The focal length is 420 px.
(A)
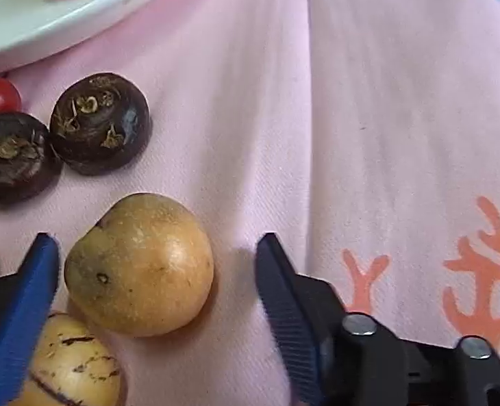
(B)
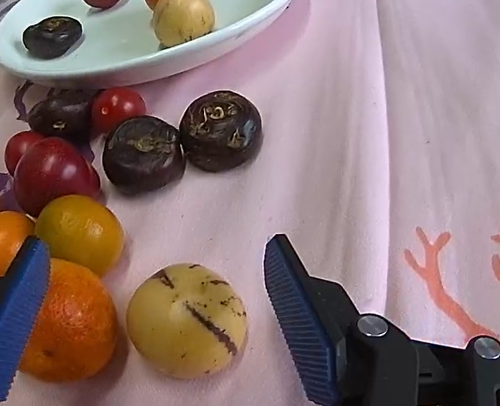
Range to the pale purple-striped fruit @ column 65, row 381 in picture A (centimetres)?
Roughly 9.4 cm from the viewpoint.
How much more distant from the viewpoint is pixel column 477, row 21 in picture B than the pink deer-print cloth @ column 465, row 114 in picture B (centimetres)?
Approximately 4.3 cm.
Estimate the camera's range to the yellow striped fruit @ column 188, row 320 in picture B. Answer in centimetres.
I'd estimate 12.8 cm.
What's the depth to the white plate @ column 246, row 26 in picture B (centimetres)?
About 22.4 cm.
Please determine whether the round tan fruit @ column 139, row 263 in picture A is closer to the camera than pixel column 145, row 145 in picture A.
yep
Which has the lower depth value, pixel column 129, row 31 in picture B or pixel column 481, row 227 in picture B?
Pixel column 481, row 227 in picture B is closer to the camera.
